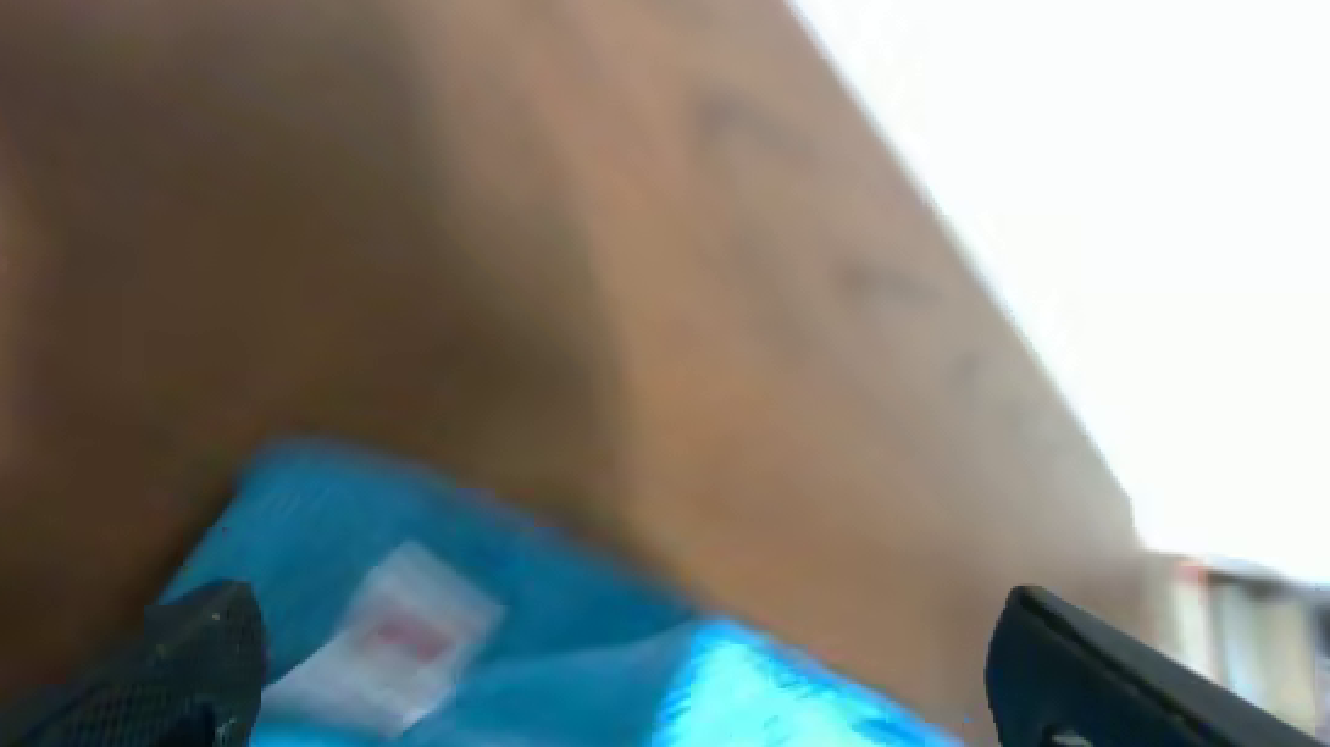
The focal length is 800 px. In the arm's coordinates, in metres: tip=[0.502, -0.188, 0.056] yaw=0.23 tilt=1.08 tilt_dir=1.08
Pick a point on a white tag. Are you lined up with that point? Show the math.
White tag: at (377, 679)
Spot straight below the gripper: (343, 604)
Gap right in the picture ≈ 0.008 m
Gap up in the picture ≈ -0.013 m
Picture right, in the arm's axes = (cos(yaw), sin(yaw)) = (cos(0.23), sin(0.23)) = (0.974, 0.228)
Picture up, in the arm's axes = (-sin(yaw), cos(yaw)) = (-0.228, 0.974)
Move = gap right × picture right + gap up × picture up = 0.008 × (0.974, 0.228) + (-0.013) × (-0.228, 0.974) = (0.011, -0.011) m
Goal = tip + move = (0.502, -0.188) + (0.011, -0.011) = (0.513, -0.199) m
Distance to move = √(0.011² + (-0.011)²) = 0.016 m
Lined up (within 0.02 m)? 0.016 < 0.02, so yes
